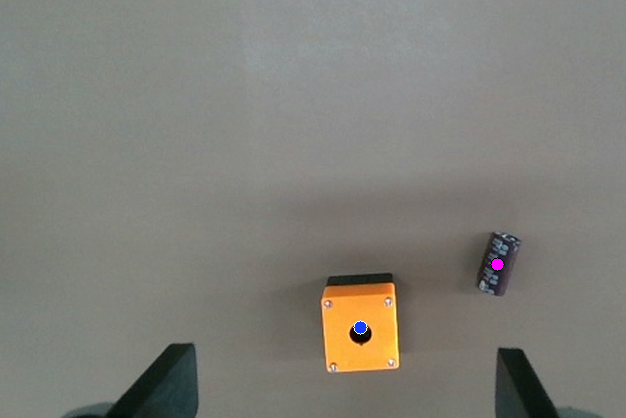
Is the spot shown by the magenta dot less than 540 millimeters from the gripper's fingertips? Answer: yes
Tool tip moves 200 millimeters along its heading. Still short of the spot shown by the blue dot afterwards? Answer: yes
